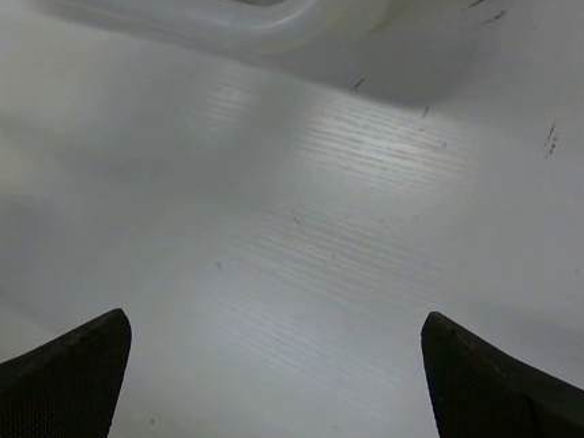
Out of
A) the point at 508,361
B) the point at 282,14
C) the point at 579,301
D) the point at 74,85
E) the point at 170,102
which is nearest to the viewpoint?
the point at 508,361

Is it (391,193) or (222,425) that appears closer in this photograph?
(391,193)

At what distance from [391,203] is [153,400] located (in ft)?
0.830

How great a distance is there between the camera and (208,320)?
0.397 meters

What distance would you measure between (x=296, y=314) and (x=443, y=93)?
0.170m

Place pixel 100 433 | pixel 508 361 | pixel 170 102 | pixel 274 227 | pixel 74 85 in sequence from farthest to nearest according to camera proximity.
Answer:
1. pixel 74 85
2. pixel 170 102
3. pixel 274 227
4. pixel 100 433
5. pixel 508 361

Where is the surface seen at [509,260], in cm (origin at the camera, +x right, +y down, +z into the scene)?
(12.4, 2.4, 30.1)

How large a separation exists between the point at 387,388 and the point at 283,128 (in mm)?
184

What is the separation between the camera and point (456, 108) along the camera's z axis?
31.2 centimetres

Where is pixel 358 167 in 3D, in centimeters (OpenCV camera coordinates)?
(4.2, -3.2, 34.0)

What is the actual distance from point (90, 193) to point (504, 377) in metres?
0.411

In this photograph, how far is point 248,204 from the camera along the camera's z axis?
377 mm

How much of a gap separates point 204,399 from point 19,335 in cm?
21.5

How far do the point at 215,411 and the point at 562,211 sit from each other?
0.909 ft

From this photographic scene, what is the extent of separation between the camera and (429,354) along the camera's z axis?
5.47 inches

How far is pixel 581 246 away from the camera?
11.21 inches

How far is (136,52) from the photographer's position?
1.370 ft

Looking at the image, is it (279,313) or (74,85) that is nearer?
(279,313)

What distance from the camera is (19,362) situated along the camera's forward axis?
10.3 cm

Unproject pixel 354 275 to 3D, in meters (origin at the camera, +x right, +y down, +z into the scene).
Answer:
(0.040, 0.037, 0.344)

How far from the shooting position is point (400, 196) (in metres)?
0.329

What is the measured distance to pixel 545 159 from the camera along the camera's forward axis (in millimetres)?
292

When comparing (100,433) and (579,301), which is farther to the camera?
(579,301)
